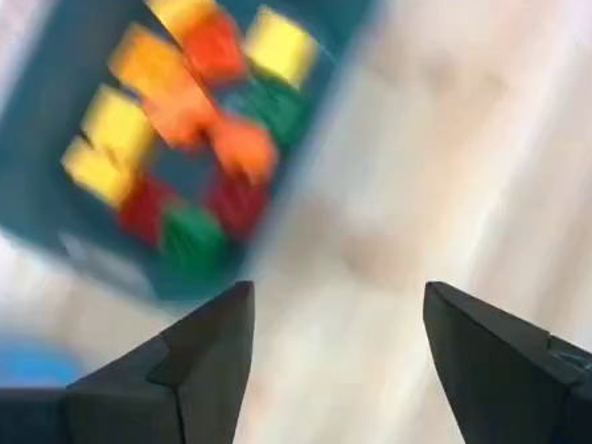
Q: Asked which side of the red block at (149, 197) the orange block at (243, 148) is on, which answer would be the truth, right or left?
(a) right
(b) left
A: (a) right
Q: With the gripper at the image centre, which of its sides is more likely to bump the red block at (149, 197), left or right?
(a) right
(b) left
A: (b) left
